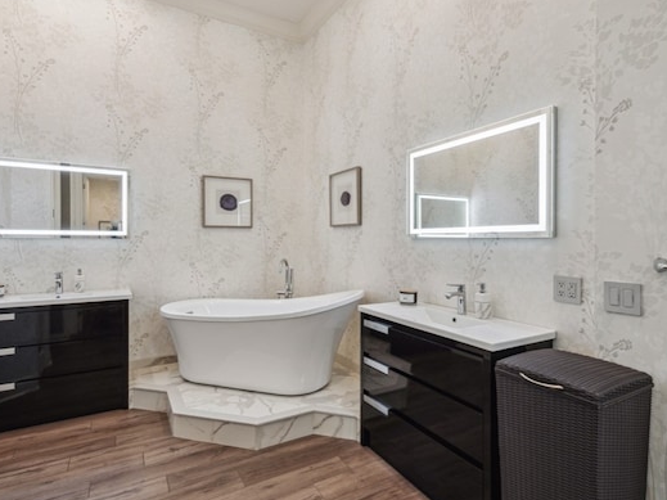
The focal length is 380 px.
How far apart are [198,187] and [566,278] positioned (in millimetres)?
3005

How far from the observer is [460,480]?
1718mm

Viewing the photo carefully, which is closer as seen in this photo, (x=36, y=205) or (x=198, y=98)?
(x=36, y=205)

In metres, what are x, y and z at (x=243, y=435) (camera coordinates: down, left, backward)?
(1.13, 0.55, -2.35)

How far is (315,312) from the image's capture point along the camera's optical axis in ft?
8.37

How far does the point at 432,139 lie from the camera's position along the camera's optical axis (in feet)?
7.99

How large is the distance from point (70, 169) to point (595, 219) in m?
3.53

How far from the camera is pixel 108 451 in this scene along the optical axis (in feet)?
7.61

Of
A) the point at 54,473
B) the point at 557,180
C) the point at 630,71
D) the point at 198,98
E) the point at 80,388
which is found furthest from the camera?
the point at 198,98

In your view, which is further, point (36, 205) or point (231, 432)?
point (36, 205)

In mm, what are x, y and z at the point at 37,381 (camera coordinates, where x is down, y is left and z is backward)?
(891, 2014, -2611)

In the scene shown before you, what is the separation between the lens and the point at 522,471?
1.42 metres

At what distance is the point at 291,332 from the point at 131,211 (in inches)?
71.3

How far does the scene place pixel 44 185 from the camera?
2.94 meters

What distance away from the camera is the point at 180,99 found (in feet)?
11.2

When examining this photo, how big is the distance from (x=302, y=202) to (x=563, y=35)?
2694 mm

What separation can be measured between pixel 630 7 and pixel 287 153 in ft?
9.69

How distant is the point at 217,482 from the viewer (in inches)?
79.7

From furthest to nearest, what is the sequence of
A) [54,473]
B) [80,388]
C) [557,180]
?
[80,388]
[54,473]
[557,180]

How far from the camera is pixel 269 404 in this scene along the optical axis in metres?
2.53

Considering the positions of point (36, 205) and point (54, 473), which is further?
point (36, 205)

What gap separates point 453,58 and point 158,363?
3279 mm

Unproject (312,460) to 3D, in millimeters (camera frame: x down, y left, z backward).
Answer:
(1214, 119, -2231)
